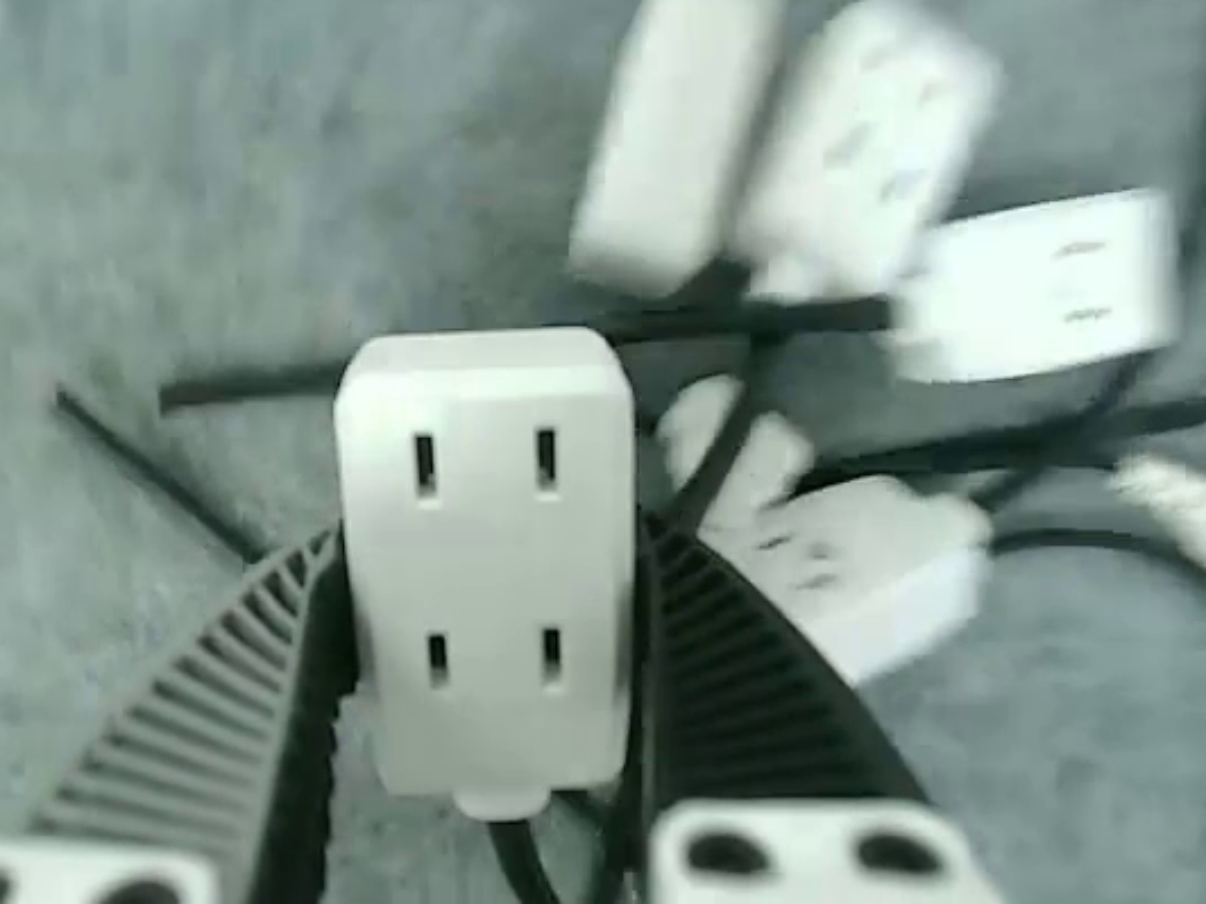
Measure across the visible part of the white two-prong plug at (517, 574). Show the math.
Real span ≈ 2.9 cm
Edge pixels: (352, 582), (631, 569)
Apparent span = √((631 − 352)² + (582 − 569)²) = 279 px
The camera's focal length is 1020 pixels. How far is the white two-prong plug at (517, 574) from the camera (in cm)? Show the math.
Distance from the camera = focal length × real span ÷ apparent span = 1020 × 2.9 ÷ 279 = 10.6 cm
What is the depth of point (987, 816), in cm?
21.0
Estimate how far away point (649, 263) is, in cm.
16.6
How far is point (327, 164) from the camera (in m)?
0.181
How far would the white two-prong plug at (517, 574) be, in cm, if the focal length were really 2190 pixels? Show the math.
Distance from the camera = focal length × real span ÷ apparent span = 2190 × 2.9 ÷ 279 = 22.8 cm
